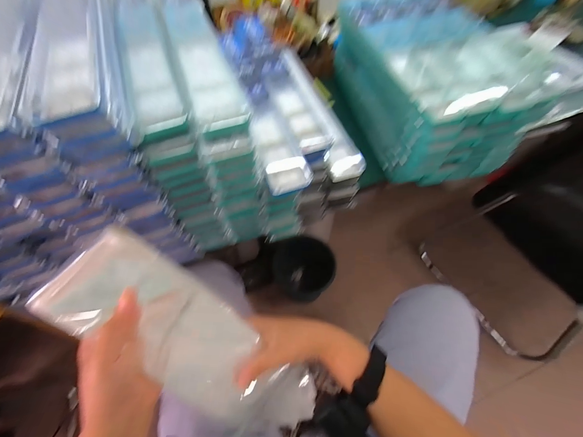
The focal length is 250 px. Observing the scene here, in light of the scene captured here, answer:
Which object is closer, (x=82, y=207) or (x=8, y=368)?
(x=82, y=207)

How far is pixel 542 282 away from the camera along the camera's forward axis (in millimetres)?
728

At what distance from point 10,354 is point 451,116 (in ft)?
4.938

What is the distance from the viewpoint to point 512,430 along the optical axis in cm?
84.2

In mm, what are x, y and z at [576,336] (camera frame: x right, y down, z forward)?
(753, 311, 665)

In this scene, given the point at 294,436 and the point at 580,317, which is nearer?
the point at 294,436

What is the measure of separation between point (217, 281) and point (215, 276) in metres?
0.011

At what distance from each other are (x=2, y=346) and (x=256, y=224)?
1154 millimetres

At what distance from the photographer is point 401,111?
0.444 meters

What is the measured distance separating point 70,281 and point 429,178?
0.575 metres

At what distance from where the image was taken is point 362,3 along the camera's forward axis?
1.836 ft

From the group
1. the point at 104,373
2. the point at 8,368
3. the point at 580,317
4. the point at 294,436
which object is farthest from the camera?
the point at 8,368

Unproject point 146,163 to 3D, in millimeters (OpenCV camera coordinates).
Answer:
(-159, -60, 276)

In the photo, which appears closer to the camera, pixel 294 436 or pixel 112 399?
pixel 112 399

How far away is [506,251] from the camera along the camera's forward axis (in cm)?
85.9

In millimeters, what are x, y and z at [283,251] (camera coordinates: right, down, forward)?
(-33, 140, 1061)

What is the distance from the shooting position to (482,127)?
0.422 m

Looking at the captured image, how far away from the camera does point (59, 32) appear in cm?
28.0

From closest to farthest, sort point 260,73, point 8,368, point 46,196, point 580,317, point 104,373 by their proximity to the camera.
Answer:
point 104,373 → point 46,196 → point 260,73 → point 580,317 → point 8,368

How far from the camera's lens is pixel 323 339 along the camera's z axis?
1.040ft

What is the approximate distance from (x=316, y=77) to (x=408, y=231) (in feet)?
2.957

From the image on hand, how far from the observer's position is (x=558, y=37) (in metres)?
0.747

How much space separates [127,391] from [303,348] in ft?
0.604
